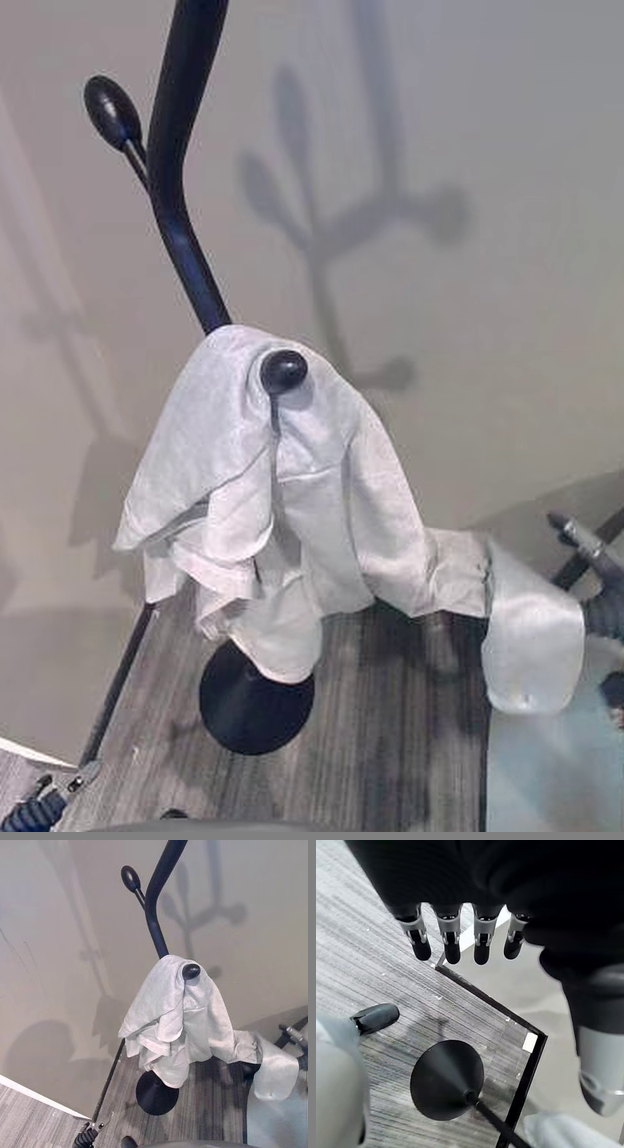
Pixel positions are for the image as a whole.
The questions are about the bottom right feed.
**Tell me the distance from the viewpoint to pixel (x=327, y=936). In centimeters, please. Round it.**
59

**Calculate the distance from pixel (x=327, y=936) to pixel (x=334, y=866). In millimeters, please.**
210

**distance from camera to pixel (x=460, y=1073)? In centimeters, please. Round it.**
68

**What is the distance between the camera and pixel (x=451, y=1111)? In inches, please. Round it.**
26

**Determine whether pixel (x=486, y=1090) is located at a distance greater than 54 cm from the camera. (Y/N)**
Y

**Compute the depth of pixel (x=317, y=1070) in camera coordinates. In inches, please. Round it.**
6

